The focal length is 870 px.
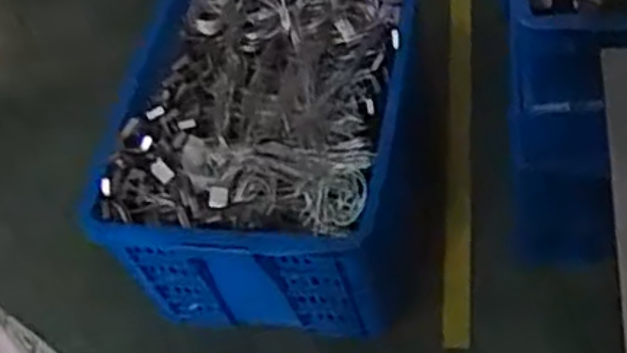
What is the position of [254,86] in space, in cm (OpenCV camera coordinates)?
(-10.2, -16.0, 156.2)

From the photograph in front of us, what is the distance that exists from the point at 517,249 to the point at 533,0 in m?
0.540

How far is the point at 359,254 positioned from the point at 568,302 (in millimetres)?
407

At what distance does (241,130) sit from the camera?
149.7 centimetres

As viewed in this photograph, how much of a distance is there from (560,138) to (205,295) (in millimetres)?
647

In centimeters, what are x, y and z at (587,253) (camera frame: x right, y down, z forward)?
(44.6, 12.7, 138.0)

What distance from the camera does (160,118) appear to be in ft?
4.672

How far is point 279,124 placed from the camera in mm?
1488

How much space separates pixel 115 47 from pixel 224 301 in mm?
592

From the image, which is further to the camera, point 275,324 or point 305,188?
point 275,324

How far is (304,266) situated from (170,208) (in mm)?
228

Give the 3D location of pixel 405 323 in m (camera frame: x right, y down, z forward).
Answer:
(0.158, 0.250, 1.487)

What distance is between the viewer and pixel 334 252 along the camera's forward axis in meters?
1.280

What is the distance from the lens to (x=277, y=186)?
141.8 cm

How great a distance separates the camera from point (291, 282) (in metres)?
1.375

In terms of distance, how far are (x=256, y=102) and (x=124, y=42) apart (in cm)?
35.5

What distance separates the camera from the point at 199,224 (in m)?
1.377

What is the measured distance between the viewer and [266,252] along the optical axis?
4.182ft

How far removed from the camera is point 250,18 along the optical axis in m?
1.580
